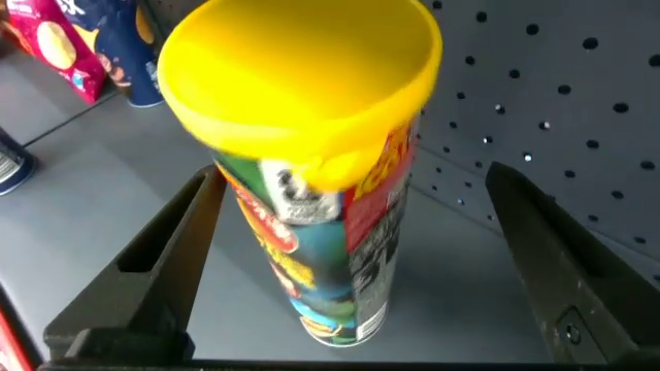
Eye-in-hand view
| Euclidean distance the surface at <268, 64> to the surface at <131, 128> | 387 mm |
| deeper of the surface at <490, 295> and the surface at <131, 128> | the surface at <131, 128> |
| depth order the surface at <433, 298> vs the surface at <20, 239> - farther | the surface at <20, 239> |
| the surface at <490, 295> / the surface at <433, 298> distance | 41 mm |
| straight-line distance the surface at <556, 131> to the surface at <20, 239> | 438 mm |
